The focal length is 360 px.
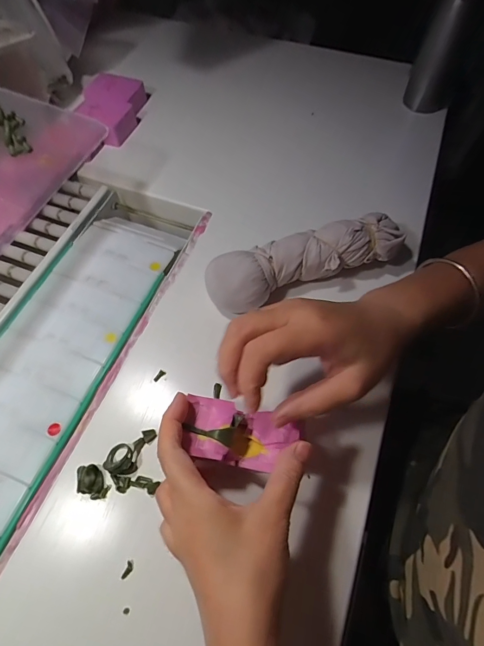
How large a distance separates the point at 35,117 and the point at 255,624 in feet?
1.548

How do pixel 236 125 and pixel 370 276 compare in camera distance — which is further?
pixel 236 125

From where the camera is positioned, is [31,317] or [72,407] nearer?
[72,407]

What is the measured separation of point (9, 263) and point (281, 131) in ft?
1.773

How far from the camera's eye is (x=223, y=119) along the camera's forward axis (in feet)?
2.274

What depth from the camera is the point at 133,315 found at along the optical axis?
0.372 metres

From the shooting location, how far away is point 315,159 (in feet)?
2.436

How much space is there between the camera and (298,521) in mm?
289

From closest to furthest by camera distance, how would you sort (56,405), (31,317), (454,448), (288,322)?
(288,322) < (454,448) < (56,405) < (31,317)

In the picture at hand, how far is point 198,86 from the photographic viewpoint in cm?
63.9

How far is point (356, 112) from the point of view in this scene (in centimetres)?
61.8

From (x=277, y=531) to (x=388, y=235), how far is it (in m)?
0.294

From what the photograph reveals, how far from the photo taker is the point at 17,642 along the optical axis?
29.4 centimetres

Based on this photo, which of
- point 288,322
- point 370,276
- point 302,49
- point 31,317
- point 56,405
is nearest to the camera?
point 288,322

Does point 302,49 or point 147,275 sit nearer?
point 147,275

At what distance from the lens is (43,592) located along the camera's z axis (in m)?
0.324

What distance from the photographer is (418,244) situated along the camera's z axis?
433 millimetres

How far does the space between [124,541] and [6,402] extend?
7.56 inches

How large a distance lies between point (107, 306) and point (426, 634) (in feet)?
1.313

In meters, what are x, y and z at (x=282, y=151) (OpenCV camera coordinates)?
(0.083, -0.356, 0.742)

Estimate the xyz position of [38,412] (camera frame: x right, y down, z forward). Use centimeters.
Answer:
(-18.4, 8.1, 32.2)

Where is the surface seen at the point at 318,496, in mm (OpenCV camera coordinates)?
(64, 145, 299)

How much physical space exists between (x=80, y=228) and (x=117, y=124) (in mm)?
167
